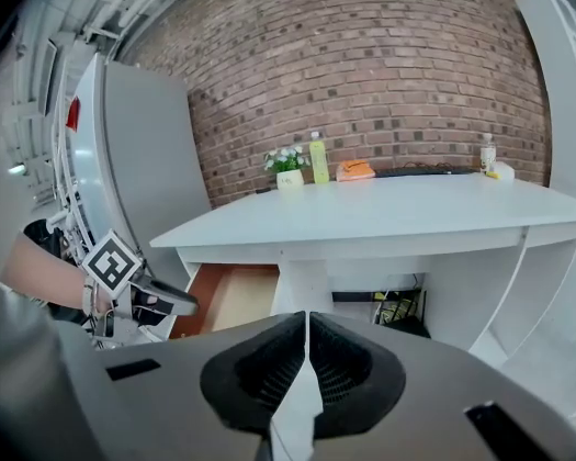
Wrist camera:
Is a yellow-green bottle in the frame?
yep
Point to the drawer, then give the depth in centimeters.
(x=233, y=292), 49.3 centimetres
